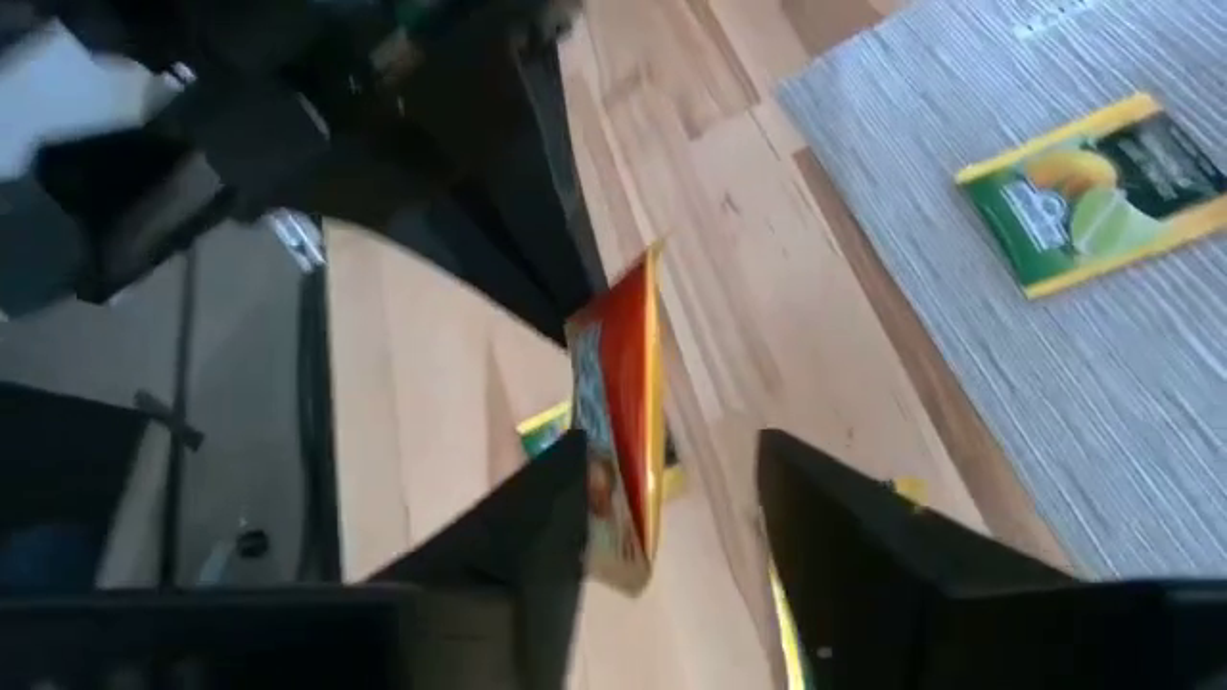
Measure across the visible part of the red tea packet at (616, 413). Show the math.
Actual span ≈ 5.5 cm
Opposite edges: (612, 286), (622, 588)
Span in pixels = √((622 - 612)² + (588 - 286)²) = 302 px
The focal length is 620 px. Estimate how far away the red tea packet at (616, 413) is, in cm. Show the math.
Depth = focal length · actual span / span in pixels = 620 · 5.5 / 302 = 11.3 cm
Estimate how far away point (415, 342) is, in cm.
38.4
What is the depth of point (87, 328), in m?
2.329
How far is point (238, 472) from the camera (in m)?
1.673
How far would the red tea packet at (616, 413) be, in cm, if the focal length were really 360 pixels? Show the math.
Depth = focal length · actual span / span in pixels = 360 · 5.5 / 302 = 6.6 cm
